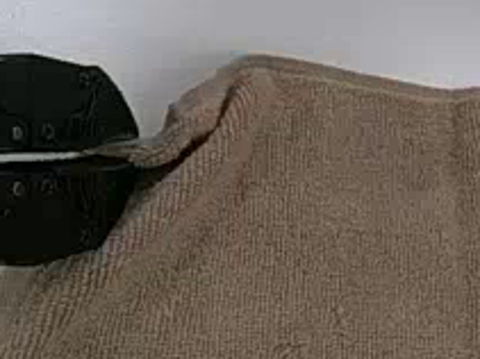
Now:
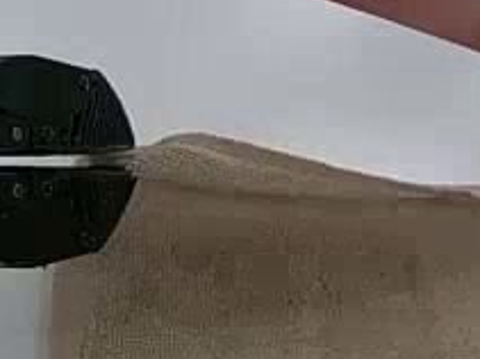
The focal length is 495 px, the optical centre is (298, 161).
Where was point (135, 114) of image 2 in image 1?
[42, 38]
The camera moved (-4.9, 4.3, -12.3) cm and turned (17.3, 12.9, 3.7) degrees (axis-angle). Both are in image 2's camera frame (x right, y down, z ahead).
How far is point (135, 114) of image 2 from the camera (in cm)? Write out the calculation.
In image 1: (42, 38)
Lens distortion: small
Corrected for the turn = (42, 38) rotated by (-17.3, -12.9, -3.7) degrees = (-115, 206)
Disparity in x = -115 − 135 = -250 px
Pixels from centre = -115 − 298 = -413 px
Depth = (focal length × move right − pixels from centre × move ahead) ÷ disparity = (495 × (-4.9) − (-413) × (-12.3)) ÷ (-250) = (-2425.5 − 5079.9) ÷ (-250) = -7505.4 ÷ (-250) = 30.0 cm
